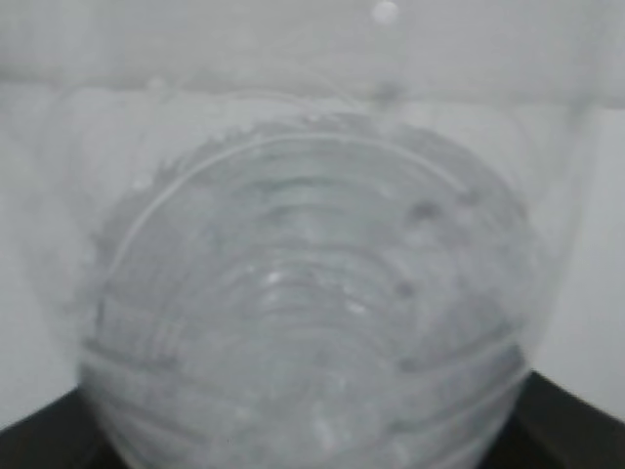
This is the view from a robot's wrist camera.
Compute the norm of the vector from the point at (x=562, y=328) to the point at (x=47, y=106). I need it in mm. 440 mm
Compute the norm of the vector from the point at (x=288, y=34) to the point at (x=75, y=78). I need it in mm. 224 mm
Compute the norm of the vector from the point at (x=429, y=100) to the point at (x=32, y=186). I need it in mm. 296 mm
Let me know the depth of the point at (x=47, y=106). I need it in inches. 17.1 in
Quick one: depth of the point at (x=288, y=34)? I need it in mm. 377 mm
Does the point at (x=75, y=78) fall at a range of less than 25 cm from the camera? nope
